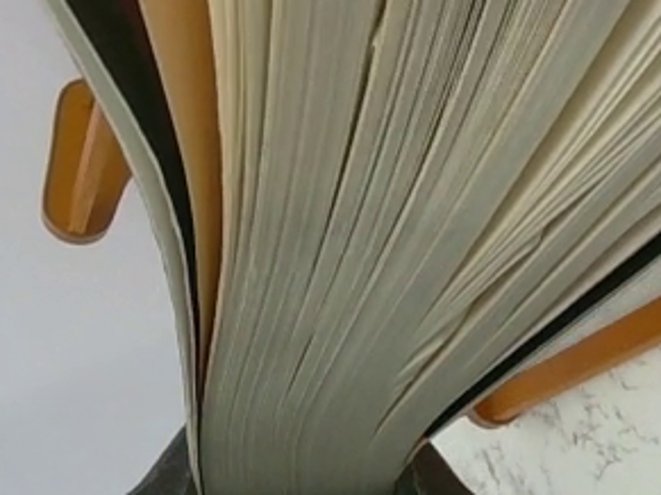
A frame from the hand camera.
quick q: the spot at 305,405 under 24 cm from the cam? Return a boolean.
true

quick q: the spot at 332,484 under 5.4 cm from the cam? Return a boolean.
false

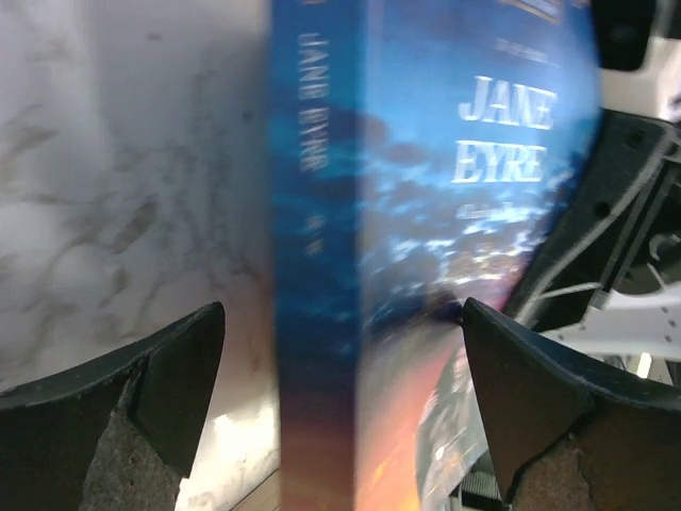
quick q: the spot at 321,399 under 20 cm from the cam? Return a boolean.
true

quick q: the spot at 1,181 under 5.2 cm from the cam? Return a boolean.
false

